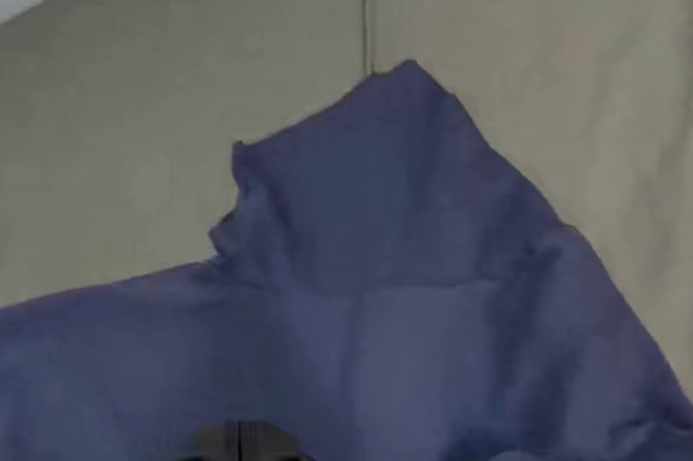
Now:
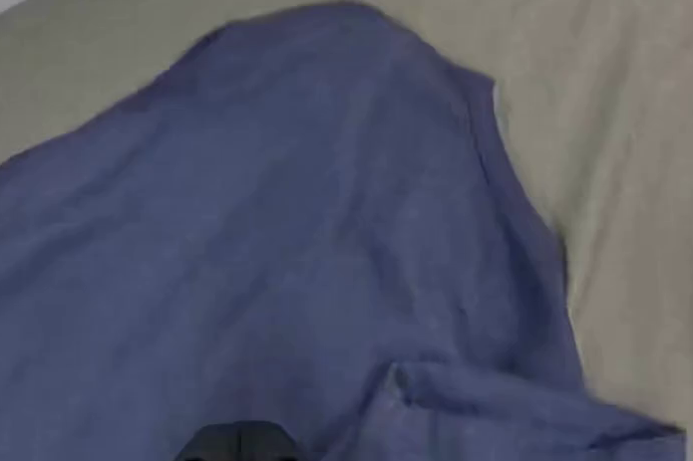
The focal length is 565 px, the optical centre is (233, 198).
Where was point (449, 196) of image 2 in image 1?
[544, 407]
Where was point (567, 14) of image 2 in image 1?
[667, 101]
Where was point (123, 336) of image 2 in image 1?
out of view
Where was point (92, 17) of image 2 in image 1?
[58, 62]
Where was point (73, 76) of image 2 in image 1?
[34, 145]
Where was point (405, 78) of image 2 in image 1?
[467, 196]
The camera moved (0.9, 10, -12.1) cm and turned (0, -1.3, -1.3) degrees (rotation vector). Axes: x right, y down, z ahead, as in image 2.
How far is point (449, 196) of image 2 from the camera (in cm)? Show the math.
In image 1: (544, 407)
Lens distortion: too large to triangulate
Depth by eye ≈ 34.1 cm
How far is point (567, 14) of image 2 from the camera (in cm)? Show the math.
In image 1: (667, 101)
Lens distortion: too large to triangulate
Depth by eye ≈ 41.5 cm
